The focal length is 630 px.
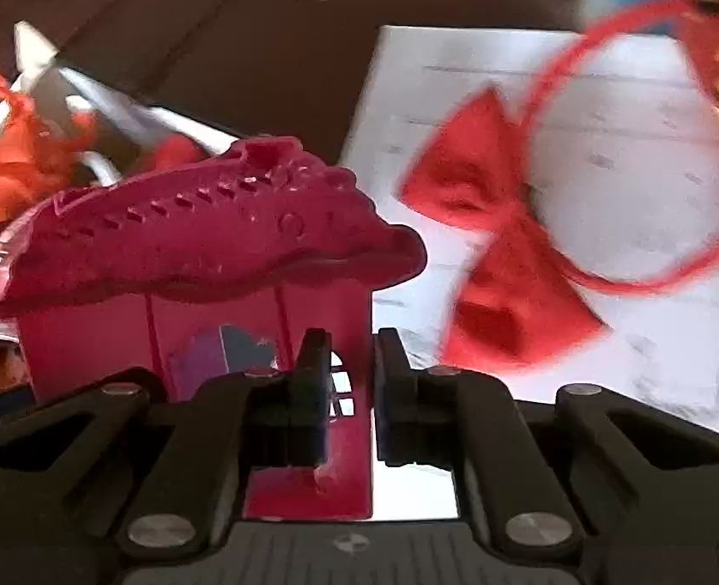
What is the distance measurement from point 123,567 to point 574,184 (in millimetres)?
326

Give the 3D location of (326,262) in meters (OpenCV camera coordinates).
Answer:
(-0.007, -0.007, 0.143)

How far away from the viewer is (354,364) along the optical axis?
0.142m

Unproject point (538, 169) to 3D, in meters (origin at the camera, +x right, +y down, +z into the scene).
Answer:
(0.102, -0.068, 0.349)

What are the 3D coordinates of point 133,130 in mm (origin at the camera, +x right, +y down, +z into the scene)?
(-148, -102, 389)

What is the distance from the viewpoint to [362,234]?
0.470ft

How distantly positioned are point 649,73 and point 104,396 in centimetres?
36.8

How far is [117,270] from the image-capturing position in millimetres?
157

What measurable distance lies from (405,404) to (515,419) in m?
0.020

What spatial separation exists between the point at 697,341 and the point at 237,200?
0.234 m

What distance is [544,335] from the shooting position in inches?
10.88

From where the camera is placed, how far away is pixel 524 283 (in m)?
0.290

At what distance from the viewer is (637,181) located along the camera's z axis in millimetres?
323

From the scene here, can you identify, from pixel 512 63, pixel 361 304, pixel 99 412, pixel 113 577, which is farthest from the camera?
pixel 512 63

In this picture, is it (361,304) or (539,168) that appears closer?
(361,304)

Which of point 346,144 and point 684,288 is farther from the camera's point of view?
point 346,144

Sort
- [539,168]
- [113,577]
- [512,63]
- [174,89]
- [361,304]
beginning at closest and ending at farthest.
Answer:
[113,577]
[361,304]
[539,168]
[512,63]
[174,89]

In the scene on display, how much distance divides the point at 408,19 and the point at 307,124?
0.425 ft

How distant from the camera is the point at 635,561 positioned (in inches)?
2.11

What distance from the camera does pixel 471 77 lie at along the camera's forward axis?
39.6 cm

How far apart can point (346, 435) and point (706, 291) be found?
224mm

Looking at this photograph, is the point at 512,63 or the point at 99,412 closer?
the point at 99,412

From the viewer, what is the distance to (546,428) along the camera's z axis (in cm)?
8.6
